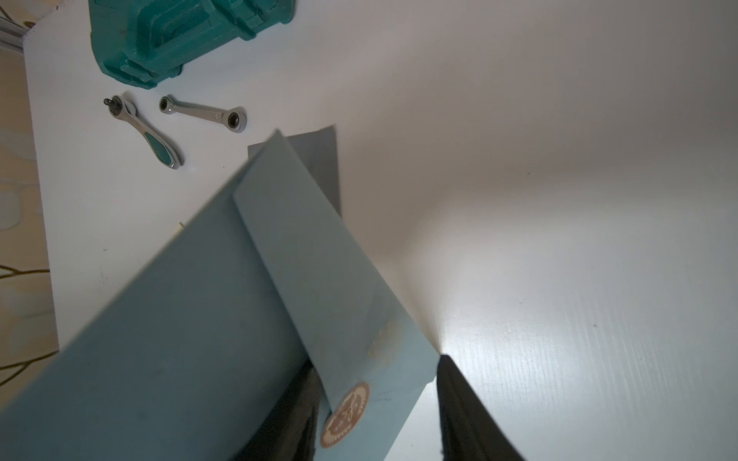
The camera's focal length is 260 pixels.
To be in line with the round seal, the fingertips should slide 1.1 centimetres left.
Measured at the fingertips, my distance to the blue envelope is 6.1 centimetres.
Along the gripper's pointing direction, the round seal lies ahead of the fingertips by 0.9 centimetres.
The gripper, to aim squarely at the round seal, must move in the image down.
